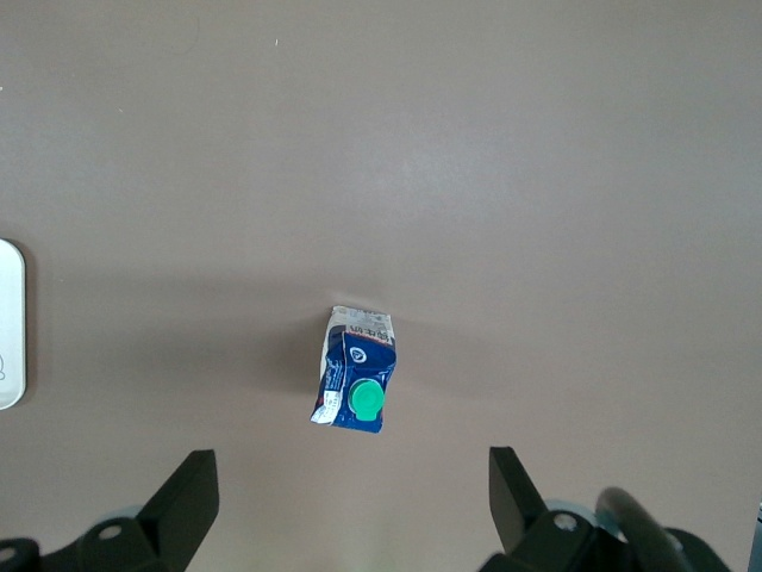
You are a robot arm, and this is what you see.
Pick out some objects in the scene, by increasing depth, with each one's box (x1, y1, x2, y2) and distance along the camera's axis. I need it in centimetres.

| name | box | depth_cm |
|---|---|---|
| blue milk carton | [311, 306, 396, 433] | 43.3 |
| white plastic object | [0, 240, 26, 410] | 56.3 |

